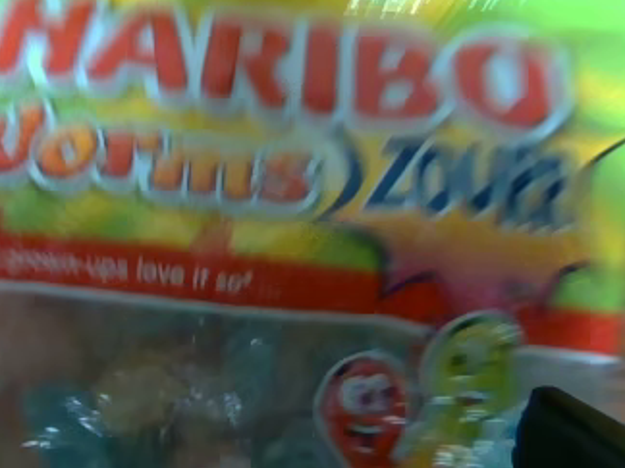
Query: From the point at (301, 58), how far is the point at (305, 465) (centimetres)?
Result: About 7.1 centimetres apart.
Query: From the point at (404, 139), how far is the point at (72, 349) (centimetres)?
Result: About 6.8 centimetres apart.
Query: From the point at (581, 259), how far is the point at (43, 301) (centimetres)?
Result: About 9.5 centimetres apart.
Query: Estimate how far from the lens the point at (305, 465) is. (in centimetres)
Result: It's about 10.6 centimetres away.
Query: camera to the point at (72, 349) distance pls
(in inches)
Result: Somewhere near 3.9 inches.
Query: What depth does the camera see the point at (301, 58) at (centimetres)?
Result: Estimated at 11.6 centimetres.
